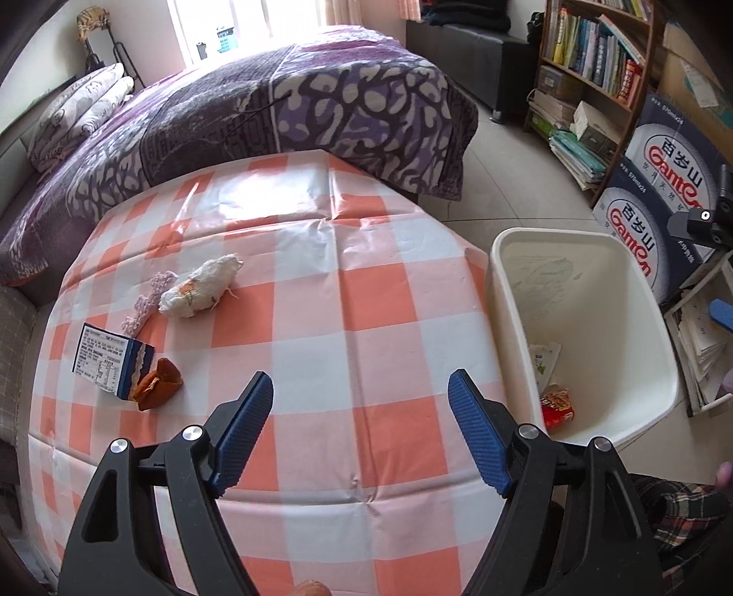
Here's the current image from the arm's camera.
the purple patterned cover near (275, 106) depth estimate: 33 centimetres
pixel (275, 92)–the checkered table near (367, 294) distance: 35 centimetres
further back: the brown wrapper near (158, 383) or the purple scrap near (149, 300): The purple scrap
